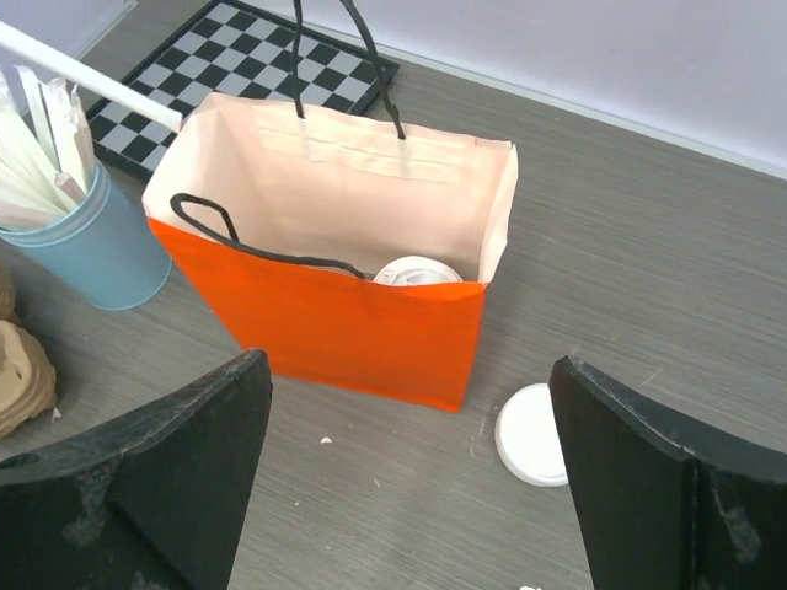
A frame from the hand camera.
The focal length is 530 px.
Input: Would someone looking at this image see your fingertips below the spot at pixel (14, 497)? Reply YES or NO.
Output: NO
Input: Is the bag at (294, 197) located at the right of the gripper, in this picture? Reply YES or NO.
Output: NO
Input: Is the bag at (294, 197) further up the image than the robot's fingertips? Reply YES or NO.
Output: YES
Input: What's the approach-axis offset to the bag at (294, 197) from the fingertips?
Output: approximately 27.2 cm
